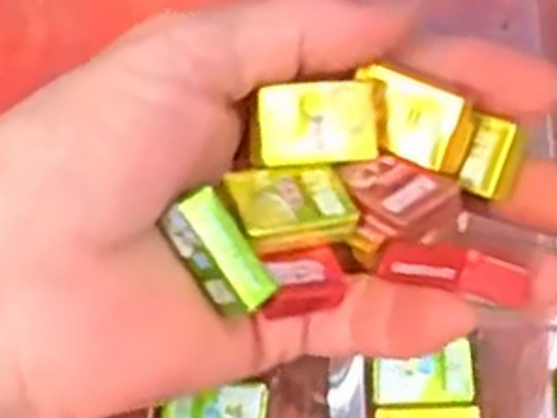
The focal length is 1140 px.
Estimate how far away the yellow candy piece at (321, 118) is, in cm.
23.7
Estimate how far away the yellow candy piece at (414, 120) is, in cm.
24.1
